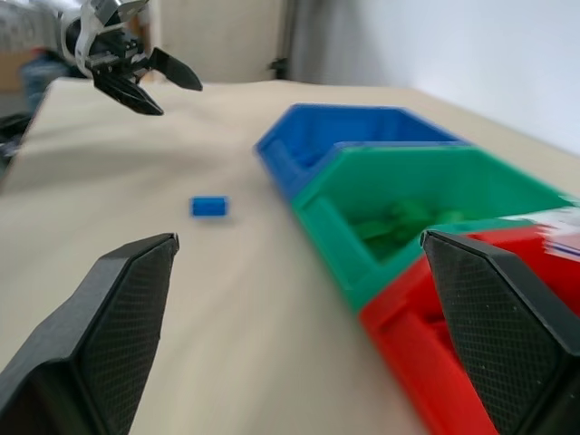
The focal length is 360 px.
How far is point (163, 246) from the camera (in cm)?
9.0
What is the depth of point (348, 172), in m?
0.284
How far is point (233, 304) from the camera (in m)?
0.234
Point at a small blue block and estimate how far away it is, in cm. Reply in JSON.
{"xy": [202, 206], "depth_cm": 31.0}
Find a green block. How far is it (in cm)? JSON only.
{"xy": [361, 248], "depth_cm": 22.9}
